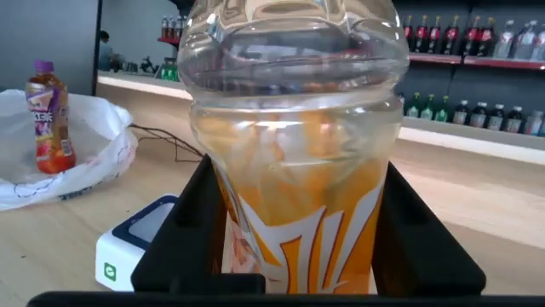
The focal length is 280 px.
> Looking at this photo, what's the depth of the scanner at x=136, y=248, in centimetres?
Roughly 28.0 centimeters.
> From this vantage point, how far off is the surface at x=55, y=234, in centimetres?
The camera is 39.1 centimeters from the surface at x=55, y=234.
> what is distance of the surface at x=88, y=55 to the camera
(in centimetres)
Roughly 74.3 centimeters.
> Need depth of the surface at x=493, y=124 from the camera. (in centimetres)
144.8 centimeters, roughly.
